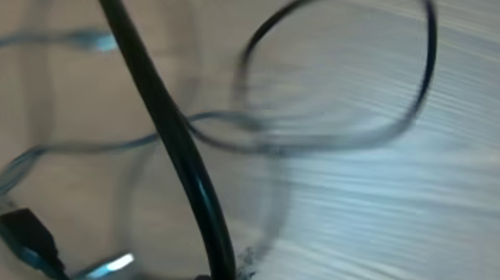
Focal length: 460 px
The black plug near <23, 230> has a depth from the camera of 397 mm.
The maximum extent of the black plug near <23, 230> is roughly 72 mm.
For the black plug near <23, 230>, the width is 34 mm.
